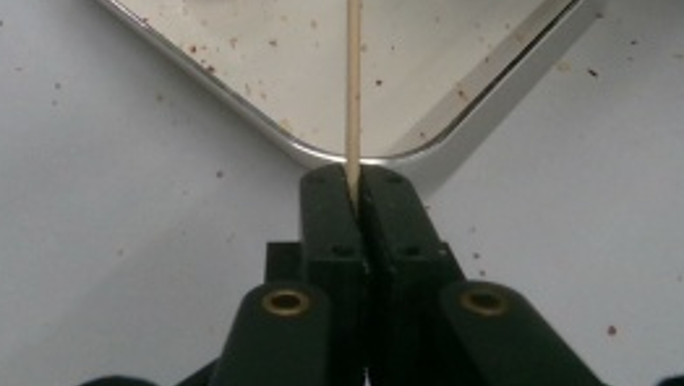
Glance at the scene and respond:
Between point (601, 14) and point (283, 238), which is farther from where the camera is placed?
point (601, 14)

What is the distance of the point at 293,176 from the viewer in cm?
15.7

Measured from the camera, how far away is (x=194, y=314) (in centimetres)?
13.4

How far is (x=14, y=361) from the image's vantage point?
0.122m

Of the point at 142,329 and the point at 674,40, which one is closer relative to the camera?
the point at 142,329

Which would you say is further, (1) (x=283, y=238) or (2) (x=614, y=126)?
(2) (x=614, y=126)

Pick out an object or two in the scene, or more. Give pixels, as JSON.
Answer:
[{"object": "thin wooden skewer", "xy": [353, 35]}]

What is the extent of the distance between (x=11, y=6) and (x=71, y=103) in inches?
1.90

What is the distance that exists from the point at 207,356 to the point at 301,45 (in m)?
0.099

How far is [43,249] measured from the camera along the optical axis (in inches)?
5.36

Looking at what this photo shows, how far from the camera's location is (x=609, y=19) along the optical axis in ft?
0.684

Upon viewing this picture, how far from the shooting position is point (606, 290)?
6.00 inches

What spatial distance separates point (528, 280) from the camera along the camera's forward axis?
0.495ft

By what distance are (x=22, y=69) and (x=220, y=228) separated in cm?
8.3

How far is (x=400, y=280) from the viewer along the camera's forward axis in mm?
75

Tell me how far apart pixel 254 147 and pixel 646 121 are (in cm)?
12.2

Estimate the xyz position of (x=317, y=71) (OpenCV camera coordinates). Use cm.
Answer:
(-0.8, -3.7, 17.4)

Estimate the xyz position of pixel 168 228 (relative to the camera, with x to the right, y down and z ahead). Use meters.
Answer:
(-0.045, 0.009, 0.144)
